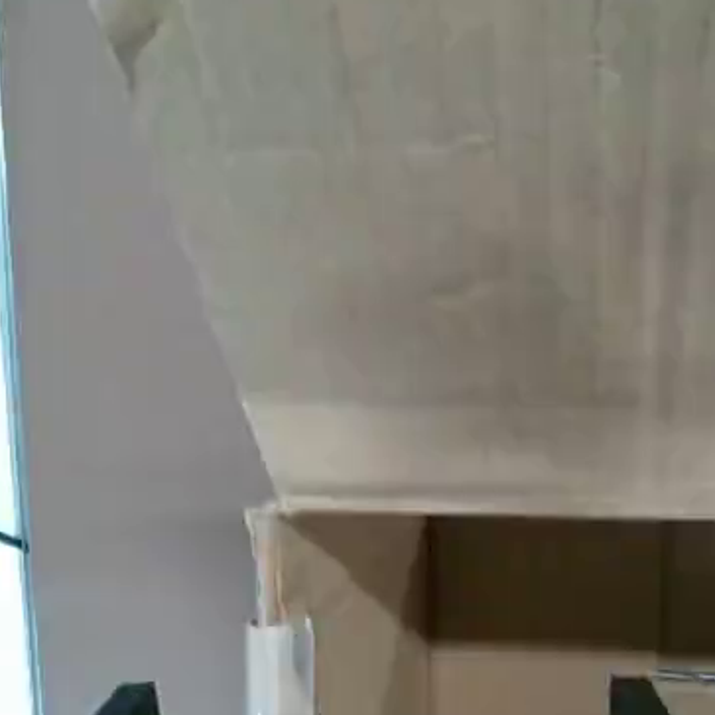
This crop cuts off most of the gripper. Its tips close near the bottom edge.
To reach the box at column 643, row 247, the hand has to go right.
